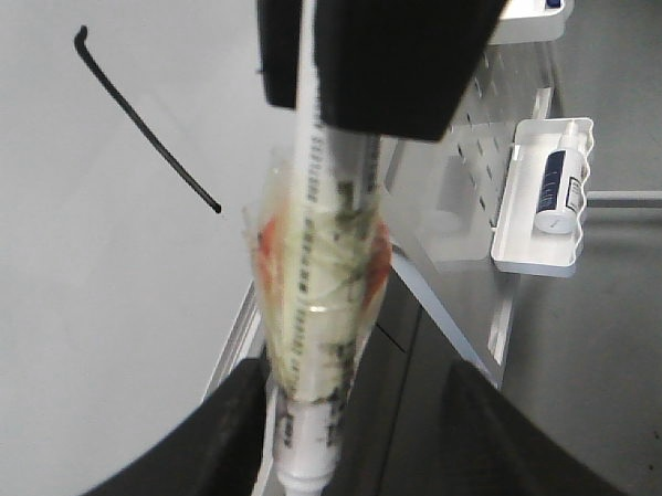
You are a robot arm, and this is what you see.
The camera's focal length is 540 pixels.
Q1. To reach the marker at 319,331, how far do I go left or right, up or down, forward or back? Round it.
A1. left by 0.01 metres, up by 0.02 metres, back by 0.01 metres

